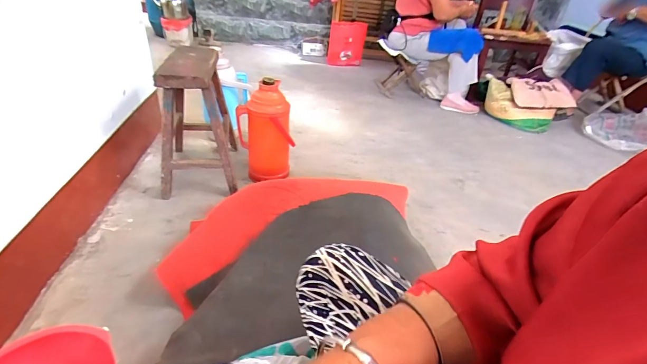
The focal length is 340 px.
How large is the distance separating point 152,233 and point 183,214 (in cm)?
12.4

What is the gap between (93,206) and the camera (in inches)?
42.92

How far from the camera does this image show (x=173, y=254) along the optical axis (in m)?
0.839

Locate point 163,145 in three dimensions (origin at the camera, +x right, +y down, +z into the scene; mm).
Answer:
(-520, -120, 1094)

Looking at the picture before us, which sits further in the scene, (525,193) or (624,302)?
(525,193)

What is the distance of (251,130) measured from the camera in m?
1.196

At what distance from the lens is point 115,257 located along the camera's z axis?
940mm

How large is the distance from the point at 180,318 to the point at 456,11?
2.588 metres

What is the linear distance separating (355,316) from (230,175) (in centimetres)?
88.7

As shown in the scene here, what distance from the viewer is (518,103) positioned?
2.123 m

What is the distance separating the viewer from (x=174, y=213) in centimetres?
112.0

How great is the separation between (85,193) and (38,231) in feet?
0.588

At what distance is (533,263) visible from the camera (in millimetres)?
282

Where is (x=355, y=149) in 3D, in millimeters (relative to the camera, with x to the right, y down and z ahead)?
(157, -157, 1630)

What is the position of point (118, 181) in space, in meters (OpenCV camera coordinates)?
(-0.736, -0.001, 1.206)

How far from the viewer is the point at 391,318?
0.898ft

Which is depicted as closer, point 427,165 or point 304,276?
point 304,276

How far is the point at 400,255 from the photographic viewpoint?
85.0cm

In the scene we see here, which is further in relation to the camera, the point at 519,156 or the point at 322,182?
the point at 519,156

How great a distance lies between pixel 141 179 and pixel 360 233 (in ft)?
2.916

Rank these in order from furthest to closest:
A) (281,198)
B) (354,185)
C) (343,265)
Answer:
(354,185)
(281,198)
(343,265)

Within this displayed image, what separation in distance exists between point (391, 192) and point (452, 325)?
0.841m

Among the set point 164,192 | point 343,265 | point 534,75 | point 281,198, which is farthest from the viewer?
point 534,75
